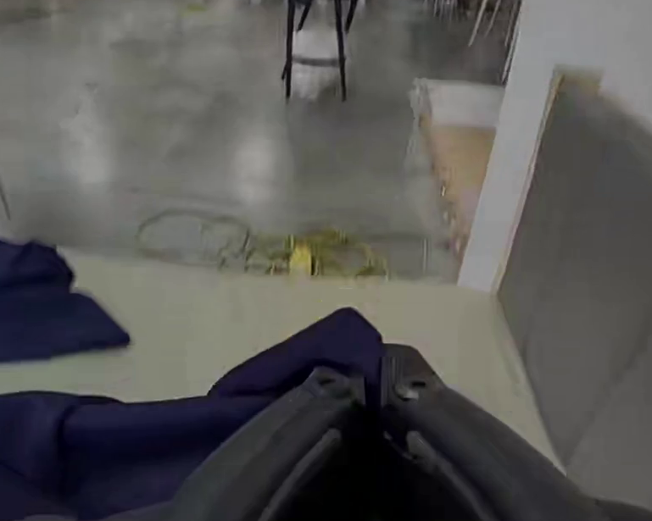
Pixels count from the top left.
Operator: i need the depth for pixel (275, 186)
Use m. Number only.
Robot: 1.92
Operator: In terms of distance to the camera, which is greater: pixel (468, 186) or pixel (587, 224)?
Robot: pixel (468, 186)
Operator: From pixel (396, 173), how far is pixel (468, 186)? Use m. Number only.
Robot: 0.33
Operator: Does the camera see pixel (470, 133) from a shorter distance than pixel (389, 298)?
Robot: No
Operator: Kindly provide the distance between pixel (576, 370) and pixel (389, 298). Use m. Number only.
Robot: 0.32
Operator: Is pixel (396, 173) further away from the camera than pixel (576, 370)?
Robot: Yes
